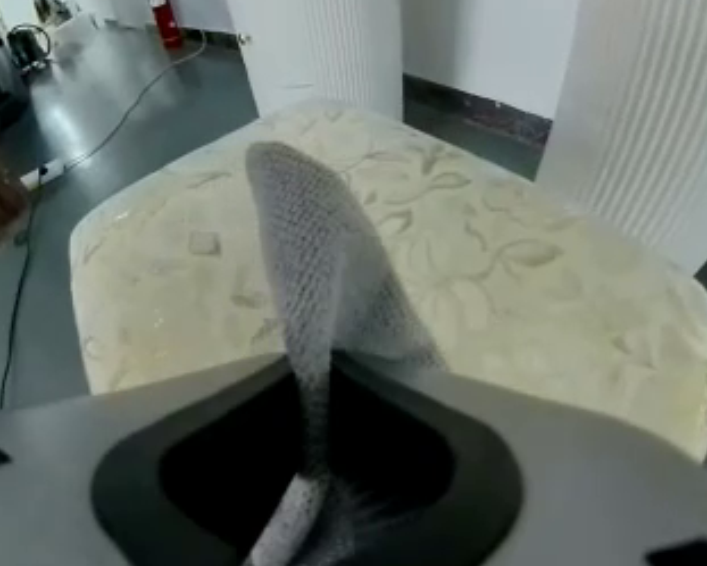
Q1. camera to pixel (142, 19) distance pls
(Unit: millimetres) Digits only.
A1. 2064

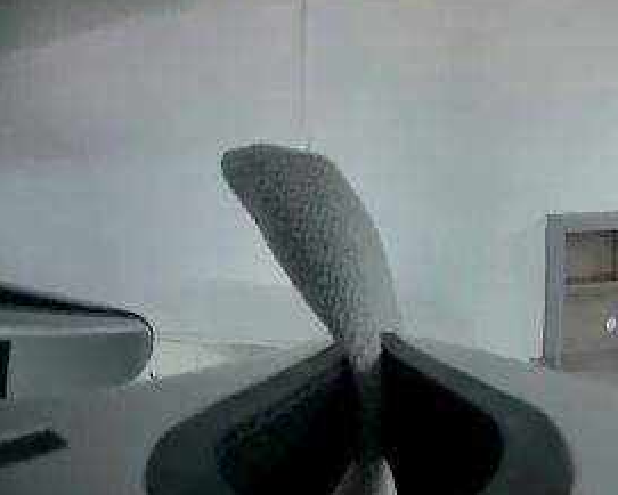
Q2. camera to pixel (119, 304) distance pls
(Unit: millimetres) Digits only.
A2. 1747

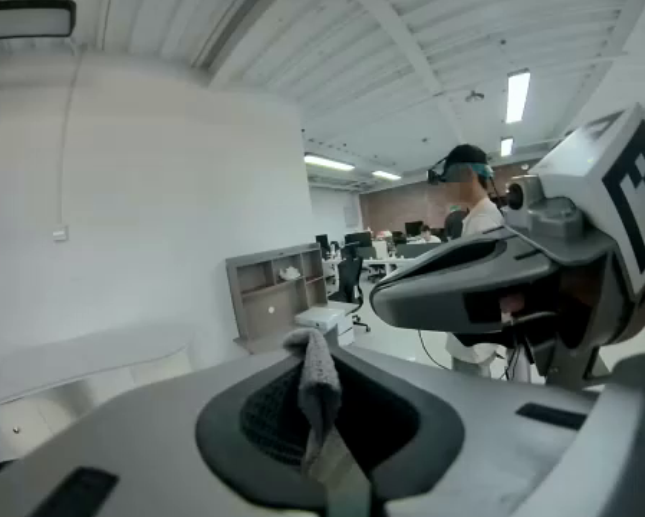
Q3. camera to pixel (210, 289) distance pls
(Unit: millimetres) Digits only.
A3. 1412

